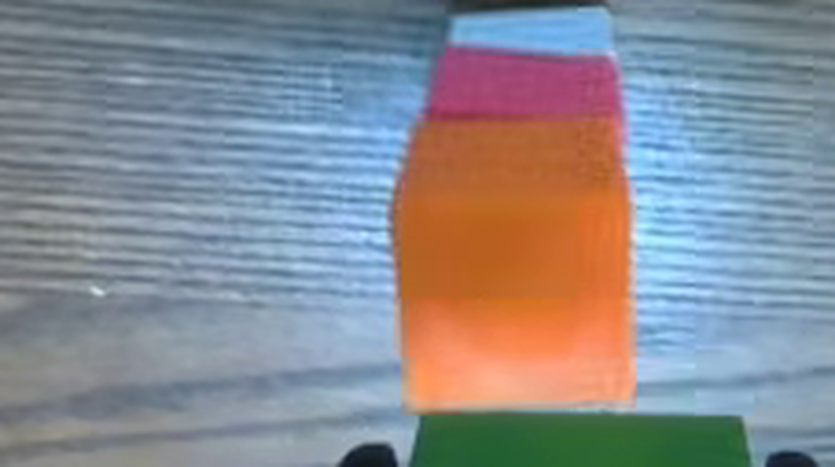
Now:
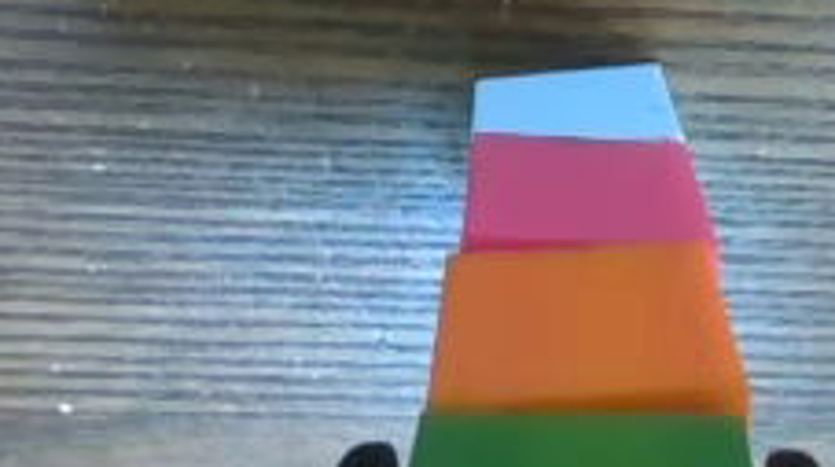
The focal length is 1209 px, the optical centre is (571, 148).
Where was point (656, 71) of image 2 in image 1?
[602, 14]
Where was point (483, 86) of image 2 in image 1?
[457, 22]
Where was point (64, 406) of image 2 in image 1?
[97, 290]
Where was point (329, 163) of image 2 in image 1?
[329, 83]
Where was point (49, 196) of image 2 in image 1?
[95, 104]
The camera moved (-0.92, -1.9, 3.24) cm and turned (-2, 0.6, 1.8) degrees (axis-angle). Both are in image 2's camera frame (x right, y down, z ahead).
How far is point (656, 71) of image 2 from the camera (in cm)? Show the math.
Same point in image 1: (602, 14)
Lens distortion: small
Corrected for the turn = (602, 14) rotated by (2, -0.6, -1.8) degrees = (585, -30)
Shift in y = -30 - 71 = -101 px
Pixels from centre = -30 - 148 = -178 px
Depth = (focal length * move down - pixels from centre * move ahead) / shift = (1209 * (-1.9) - (-178) * 3.24) / (-101) = (-2297.1 - (-576.72)) / (-101) = -1720.38 / (-101) = 17.0 cm
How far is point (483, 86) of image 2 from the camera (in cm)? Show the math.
Same point in image 1: (457, 22)
Lens distortion: small
Corrected for the turn = (457, 22) rotated by (2, -0.6, -1.8) degrees = (439, -17)
Shift in y = -17 - 86 = -103 px
Pixels from centre = -17 - 148 = -165 px
Depth = (focal length * move down - pixels from centre * move ahead) / shift = (1209 * (-1.9) - (-165) * 3.24) / (-103) = (-2297.1 - (-534.6)) / (-103) = -1762.5 / (-103) = 17.1 cm
